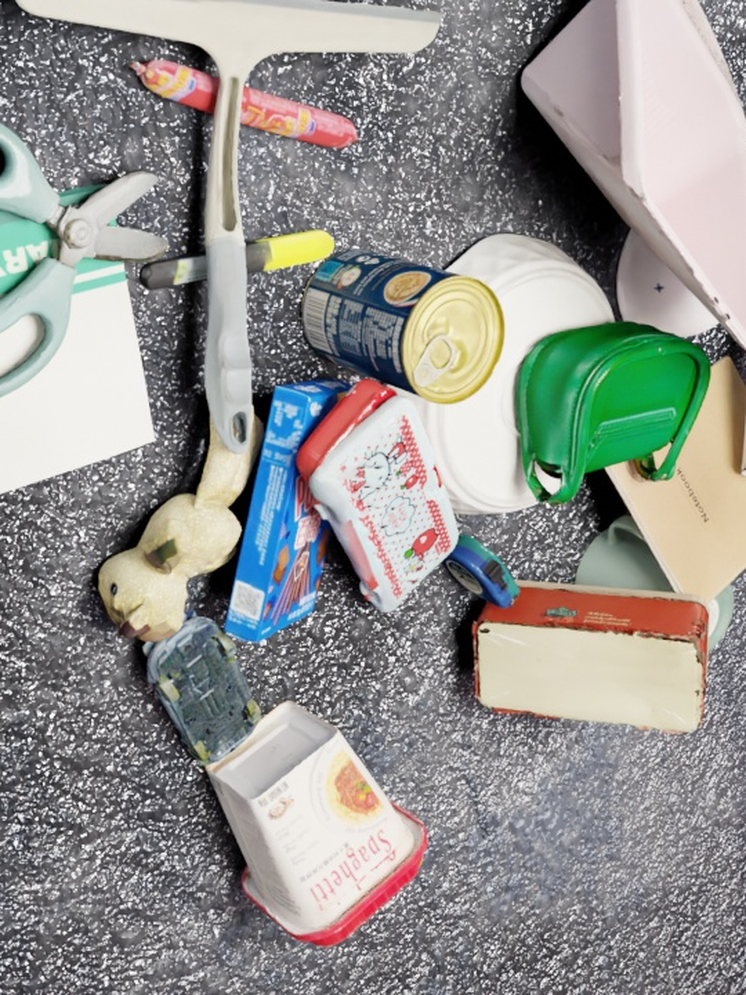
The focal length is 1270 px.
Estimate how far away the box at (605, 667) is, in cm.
93.4
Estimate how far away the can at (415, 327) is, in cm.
76.5
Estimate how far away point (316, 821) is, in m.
0.802
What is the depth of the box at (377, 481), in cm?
80.7
